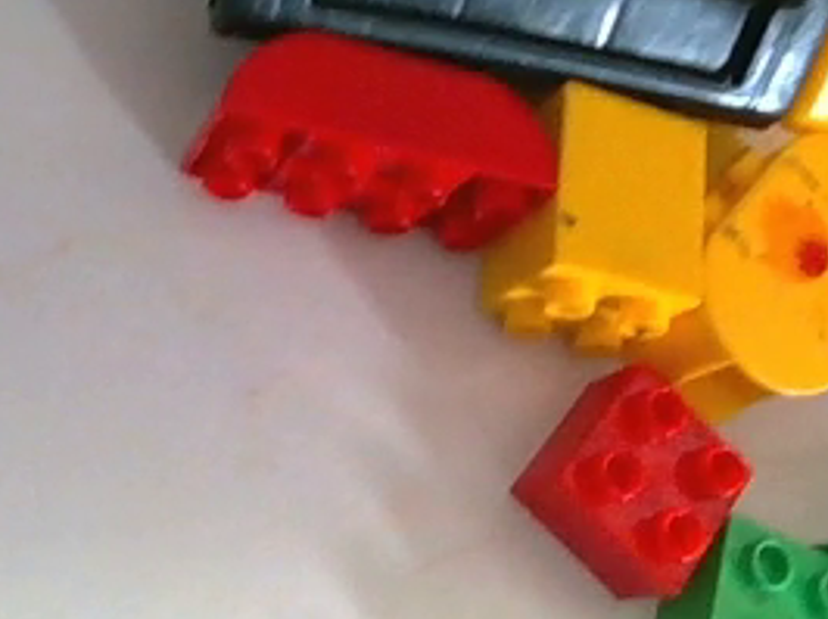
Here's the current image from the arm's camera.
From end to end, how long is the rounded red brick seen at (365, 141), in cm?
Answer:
~6.3 cm.
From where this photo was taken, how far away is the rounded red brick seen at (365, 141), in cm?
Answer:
~21.2 cm.
